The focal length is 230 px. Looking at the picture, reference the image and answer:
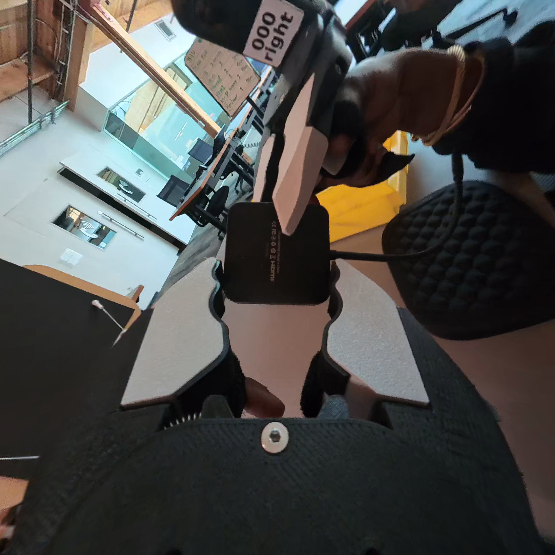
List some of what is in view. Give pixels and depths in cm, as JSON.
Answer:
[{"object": "yellow bin", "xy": [360, 204], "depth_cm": 31.8}, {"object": "black quilted cushion", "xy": [465, 255], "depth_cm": 22.3}, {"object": "black square HDMI switch", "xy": [255, 270], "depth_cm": 12.9}]

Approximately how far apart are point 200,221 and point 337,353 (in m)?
3.23

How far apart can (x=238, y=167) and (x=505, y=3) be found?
104.75 inches

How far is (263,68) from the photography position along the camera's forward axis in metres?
3.68

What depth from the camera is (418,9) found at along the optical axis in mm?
1294

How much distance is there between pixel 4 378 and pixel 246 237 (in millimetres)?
515

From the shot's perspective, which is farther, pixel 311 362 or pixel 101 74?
pixel 101 74

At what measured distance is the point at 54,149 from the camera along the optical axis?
4031 mm

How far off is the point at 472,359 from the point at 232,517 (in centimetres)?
23.3

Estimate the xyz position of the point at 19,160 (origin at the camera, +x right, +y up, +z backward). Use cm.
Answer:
(-405.2, 183.0, -365.3)

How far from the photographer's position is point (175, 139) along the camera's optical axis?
498.0 centimetres

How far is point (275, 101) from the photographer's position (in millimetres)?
177

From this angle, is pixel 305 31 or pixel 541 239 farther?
pixel 541 239

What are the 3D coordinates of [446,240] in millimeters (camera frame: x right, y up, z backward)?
(177, 39, -243)

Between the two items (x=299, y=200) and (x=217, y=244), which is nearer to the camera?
(x=299, y=200)

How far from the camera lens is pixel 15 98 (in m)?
3.77

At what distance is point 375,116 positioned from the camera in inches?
6.97

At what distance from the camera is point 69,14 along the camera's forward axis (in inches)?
127.93
